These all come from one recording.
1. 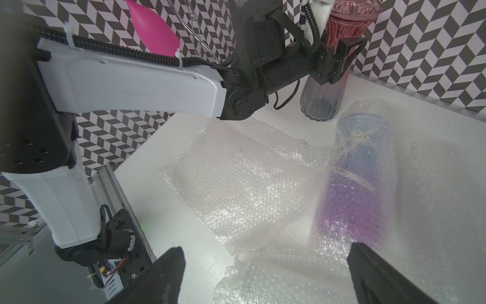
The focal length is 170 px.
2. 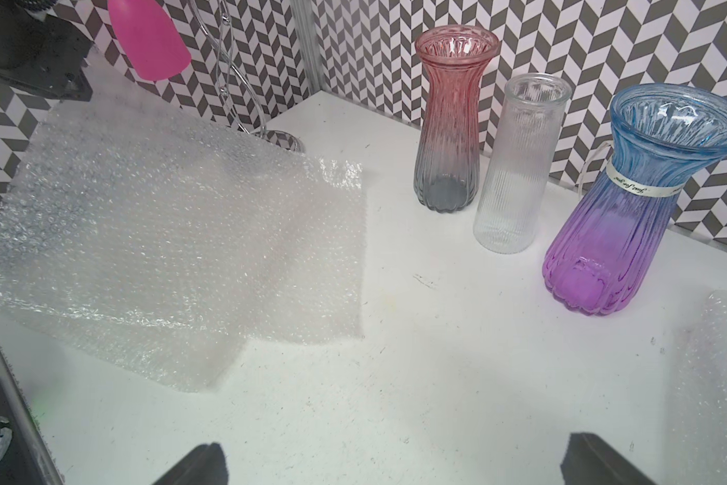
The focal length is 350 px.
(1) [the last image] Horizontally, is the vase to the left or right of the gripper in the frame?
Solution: right
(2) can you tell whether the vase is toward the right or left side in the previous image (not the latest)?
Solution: right
